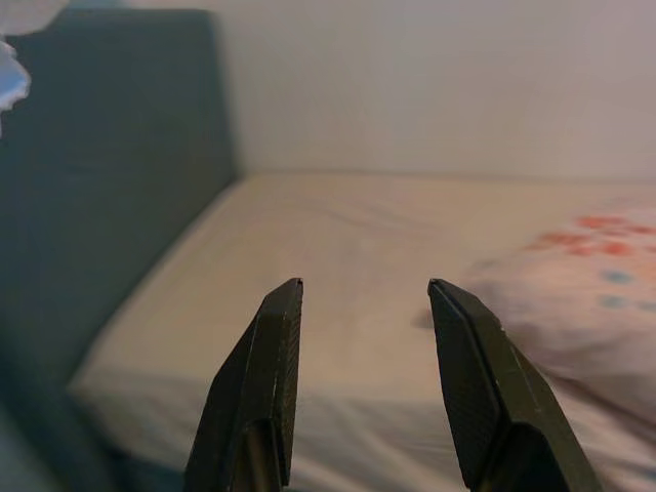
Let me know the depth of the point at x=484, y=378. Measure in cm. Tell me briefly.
The camera sees the point at x=484, y=378 at a depth of 7.4 cm.
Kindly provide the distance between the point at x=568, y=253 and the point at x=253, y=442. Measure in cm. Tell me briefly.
The point at x=568, y=253 and the point at x=253, y=442 sit about 66.3 cm from each other.
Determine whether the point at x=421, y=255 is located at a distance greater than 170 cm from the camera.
no
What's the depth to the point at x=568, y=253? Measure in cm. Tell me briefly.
Relative to the camera, the point at x=568, y=253 sits at a depth of 61.7 cm.
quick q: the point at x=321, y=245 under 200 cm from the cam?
yes
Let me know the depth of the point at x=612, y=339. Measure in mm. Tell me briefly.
Seen from the camera, the point at x=612, y=339 lies at a depth of 494 mm.
